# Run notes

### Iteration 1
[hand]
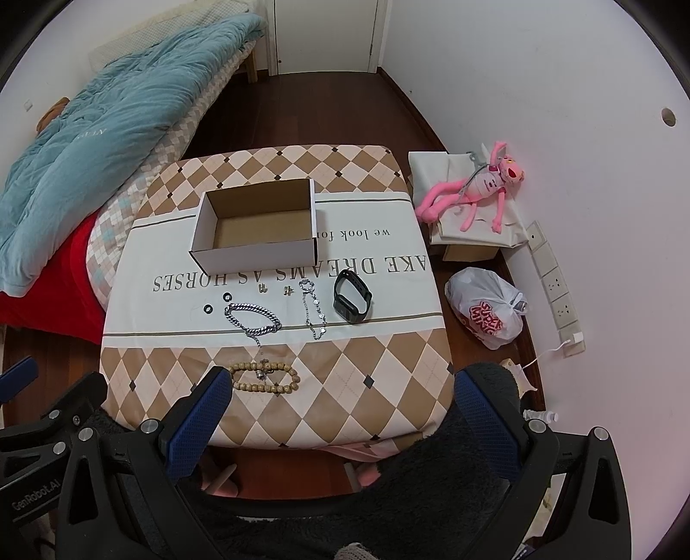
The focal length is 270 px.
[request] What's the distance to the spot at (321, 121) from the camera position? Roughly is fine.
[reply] 132 cm
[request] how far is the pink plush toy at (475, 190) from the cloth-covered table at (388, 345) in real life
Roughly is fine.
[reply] 73 cm
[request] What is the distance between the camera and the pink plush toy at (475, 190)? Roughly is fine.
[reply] 79 cm
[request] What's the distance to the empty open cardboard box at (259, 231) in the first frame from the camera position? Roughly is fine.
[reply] 42 cm
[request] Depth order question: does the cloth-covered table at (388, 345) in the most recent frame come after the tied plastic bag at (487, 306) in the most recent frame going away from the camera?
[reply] nope

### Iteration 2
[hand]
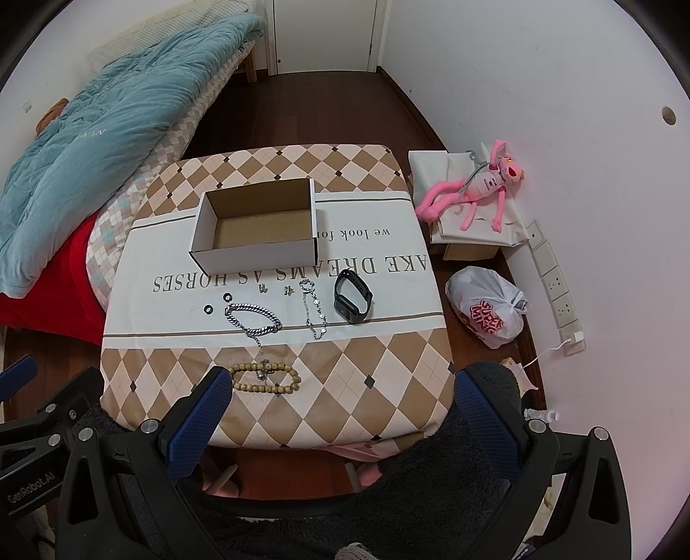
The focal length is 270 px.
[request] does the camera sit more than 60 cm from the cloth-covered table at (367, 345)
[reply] nope
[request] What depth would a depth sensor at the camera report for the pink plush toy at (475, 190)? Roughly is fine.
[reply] 79 cm
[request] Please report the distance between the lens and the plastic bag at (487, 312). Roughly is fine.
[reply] 69 cm
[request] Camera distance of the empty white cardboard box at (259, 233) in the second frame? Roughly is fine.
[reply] 42 cm
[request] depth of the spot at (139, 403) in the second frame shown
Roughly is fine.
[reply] 29 cm
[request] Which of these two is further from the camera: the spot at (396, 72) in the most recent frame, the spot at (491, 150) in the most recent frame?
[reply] the spot at (396, 72) in the most recent frame
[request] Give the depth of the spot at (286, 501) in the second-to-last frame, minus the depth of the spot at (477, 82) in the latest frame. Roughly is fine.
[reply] -42 cm
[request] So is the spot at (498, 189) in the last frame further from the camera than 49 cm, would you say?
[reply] yep
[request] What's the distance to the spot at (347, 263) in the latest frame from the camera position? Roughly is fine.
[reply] 41 cm
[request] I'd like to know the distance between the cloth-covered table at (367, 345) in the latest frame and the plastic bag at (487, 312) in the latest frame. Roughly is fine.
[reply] 51 cm
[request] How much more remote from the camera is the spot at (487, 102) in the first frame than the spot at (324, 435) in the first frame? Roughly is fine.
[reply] 42 cm
